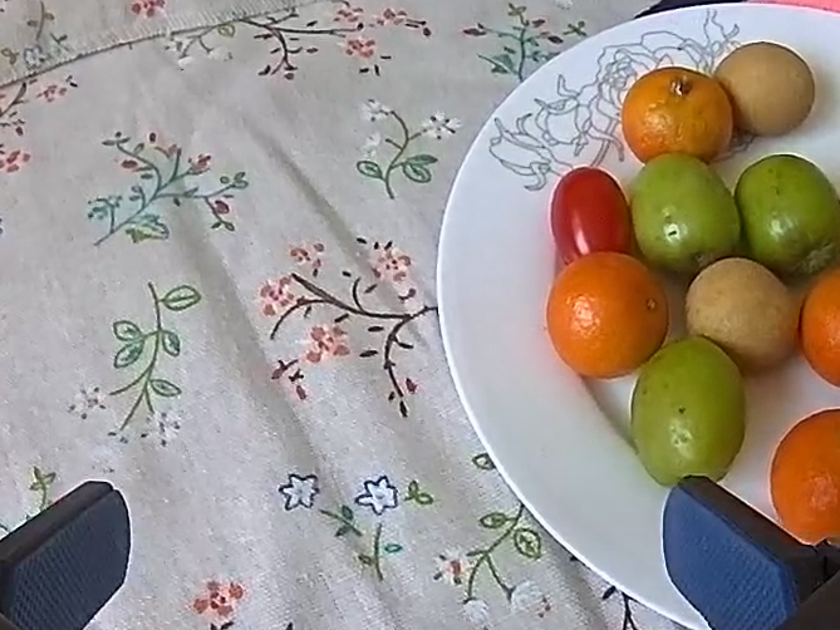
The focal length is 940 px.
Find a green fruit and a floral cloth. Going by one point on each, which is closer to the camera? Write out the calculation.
Green fruit: pixel (687, 417), depth ≈ 19.4 cm
Floral cloth: pixel (94, 201), depth ≈ 27.0 cm
Depths: 19.4 < 27.0
Answer: green fruit
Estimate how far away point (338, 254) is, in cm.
25.4
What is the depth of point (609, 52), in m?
0.278
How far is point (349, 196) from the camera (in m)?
0.267
